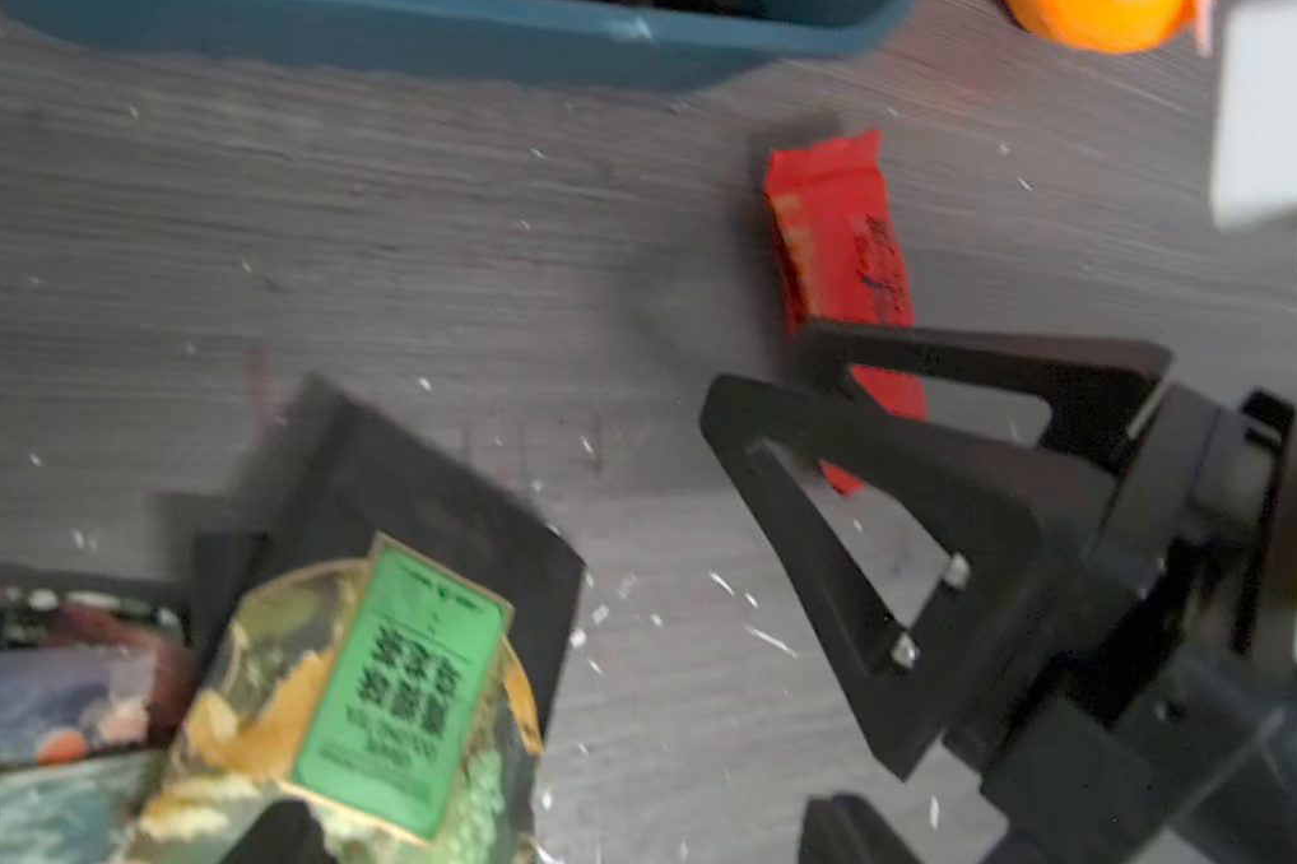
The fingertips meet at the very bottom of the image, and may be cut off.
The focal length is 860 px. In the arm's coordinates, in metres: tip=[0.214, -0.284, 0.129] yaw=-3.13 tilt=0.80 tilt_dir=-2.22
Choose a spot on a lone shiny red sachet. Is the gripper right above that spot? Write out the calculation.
Lone shiny red sachet: at (842, 251)
Spot straight below the gripper: (305, 698)
Offset right in the picture ≈ 0.176 m
Offset up in the picture ≈ 0.111 m
Picture right, in the arm's axes = (cos(yaw), sin(yaw)) = (cos(-3.13), sin(-3.13)) = (-1.000, -0.012)
Picture up, in the arm's axes = (-sin(yaw), cos(yaw)) = (0.012, -1.000)
Move = offset right · picture right + offset up · picture up = 0.176 · (-1.000, -0.012) + 0.111 · (0.012, -1.000) = (-0.175, -0.113) m
New position = tip + move = (0.214, -0.284) + (-0.175, -0.113) = (0.039, -0.397) m
Length of the move = √((-0.175)² + (-0.113)²) = 0.208 m
Lined up (within 0.02 m)? 0.208 ≥ 0.02, so no
